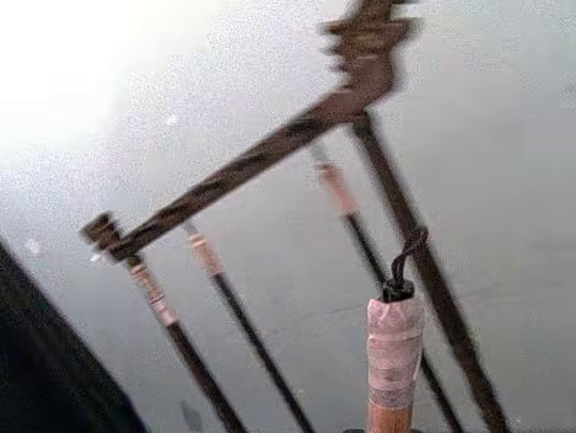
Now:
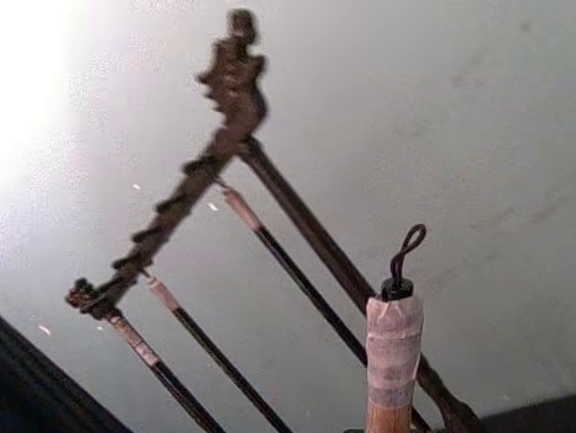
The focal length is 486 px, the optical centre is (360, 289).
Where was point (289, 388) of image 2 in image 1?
[288, 363]
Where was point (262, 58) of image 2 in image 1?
[410, 23]
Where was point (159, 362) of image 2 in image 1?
[176, 323]
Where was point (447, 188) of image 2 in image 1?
[522, 201]
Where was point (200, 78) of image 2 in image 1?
[331, 27]
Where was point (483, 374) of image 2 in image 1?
[502, 394]
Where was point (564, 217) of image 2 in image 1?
out of view
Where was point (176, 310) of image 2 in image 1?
[215, 276]
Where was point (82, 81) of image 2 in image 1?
out of view
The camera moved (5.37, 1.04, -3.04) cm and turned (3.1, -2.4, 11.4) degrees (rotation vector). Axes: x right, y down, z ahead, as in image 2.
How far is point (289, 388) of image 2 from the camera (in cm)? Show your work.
In image 1: (288, 363)
Lens distortion: small
Without the rotation = (288, 363) rotated by (-3.1, 2.4, -11.4) degrees = (327, 400)
Parallax in x = 327 - 289 = 38 px
Pixels from centre = 327 - 360 = -33 px
Depth = (focal length * move right - pixels from centre * move ahead) / parallax = (486 * 5.37 - (-33) * (-3.04)) / 38 = (2609.82 - 100.32) / 38 = 2509.5 / 38 = 66.0 cm
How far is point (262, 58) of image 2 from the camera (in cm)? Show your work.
In image 1: (410, 23)
Lens distortion: small
Without the rotation = (410, 23) rotated by (-3.1, 2.4, -11.4) degrees = (379, 49)
Parallax in x = 379 - 262 = 117 px
Pixels from centre = 379 - 360 = 19 px
Depth = (focal length * move right - pixels from centre * move ahead) / parallax = (486 * 5.37 - 19 * (-3.04)) / 117 = (2609.82 - (-57.76)) / 117 = 2667.58 / 117 = 22.8 cm
